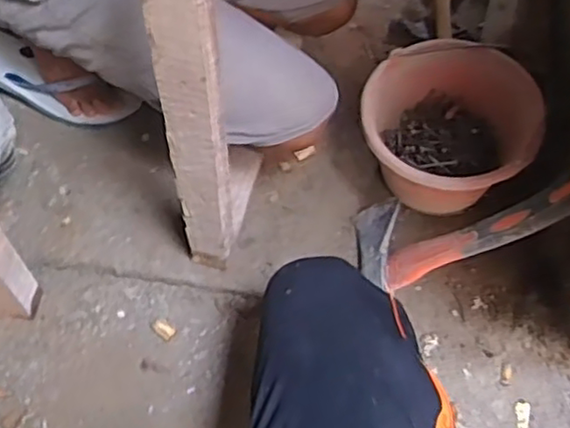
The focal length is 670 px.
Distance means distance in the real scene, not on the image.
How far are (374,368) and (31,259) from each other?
0.561 m

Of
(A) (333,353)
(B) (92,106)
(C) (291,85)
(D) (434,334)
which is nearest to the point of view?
(A) (333,353)

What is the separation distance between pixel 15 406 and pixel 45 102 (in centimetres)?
45.0

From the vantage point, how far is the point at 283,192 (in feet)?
3.288

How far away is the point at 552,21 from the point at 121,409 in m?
0.871

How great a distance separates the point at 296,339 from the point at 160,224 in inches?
14.95

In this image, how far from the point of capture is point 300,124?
812 millimetres

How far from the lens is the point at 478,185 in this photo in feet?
2.817

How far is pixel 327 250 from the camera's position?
971mm

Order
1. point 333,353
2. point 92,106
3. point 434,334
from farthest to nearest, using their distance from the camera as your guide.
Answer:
1. point 92,106
2. point 434,334
3. point 333,353

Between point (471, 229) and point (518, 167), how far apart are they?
0.124 m

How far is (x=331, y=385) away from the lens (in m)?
0.606

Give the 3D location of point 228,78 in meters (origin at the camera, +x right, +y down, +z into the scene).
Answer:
(-0.067, -0.163, 0.807)

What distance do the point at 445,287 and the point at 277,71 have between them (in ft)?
1.270

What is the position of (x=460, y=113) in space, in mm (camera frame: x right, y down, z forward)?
(257, -147, 967)

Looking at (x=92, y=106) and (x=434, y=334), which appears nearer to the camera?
(x=434, y=334)

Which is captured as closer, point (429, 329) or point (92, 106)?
point (429, 329)

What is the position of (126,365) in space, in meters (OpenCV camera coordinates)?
(-0.214, 0.204, 0.908)

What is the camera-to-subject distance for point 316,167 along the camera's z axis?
1.034m

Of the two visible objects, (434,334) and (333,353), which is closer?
(333,353)

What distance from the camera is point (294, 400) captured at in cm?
62.5

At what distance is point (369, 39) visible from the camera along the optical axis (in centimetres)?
114.6

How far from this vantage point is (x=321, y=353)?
62.9cm
